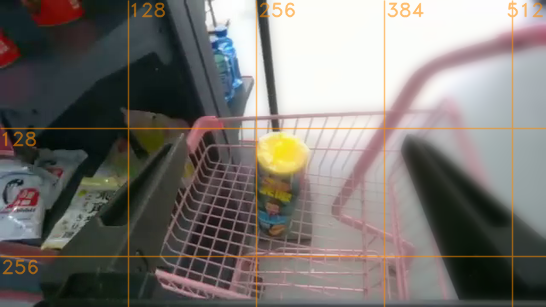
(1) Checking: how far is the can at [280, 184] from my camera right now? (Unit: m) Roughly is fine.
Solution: 0.4 meters
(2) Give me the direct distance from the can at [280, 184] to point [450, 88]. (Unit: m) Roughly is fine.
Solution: 1.7 meters
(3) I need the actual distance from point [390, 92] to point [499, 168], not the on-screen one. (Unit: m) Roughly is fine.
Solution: 0.7 meters
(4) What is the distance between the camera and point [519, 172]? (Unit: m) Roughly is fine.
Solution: 1.2 meters
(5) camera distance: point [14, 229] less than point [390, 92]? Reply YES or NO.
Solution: YES
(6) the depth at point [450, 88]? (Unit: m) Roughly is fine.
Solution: 1.6 meters
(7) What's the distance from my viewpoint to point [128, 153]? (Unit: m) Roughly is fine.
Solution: 0.5 meters
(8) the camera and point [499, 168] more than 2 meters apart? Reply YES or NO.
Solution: NO
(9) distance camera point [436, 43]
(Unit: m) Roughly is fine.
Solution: 2.0 meters
